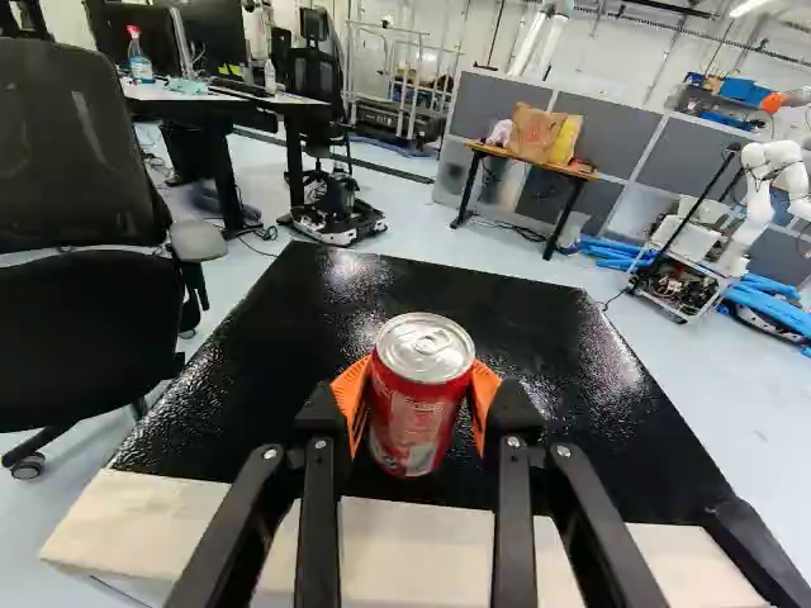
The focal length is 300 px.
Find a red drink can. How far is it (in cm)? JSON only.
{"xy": [423, 354], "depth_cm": 16.7}
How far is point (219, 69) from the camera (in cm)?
170.6
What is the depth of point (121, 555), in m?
0.148
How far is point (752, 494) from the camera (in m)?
1.188
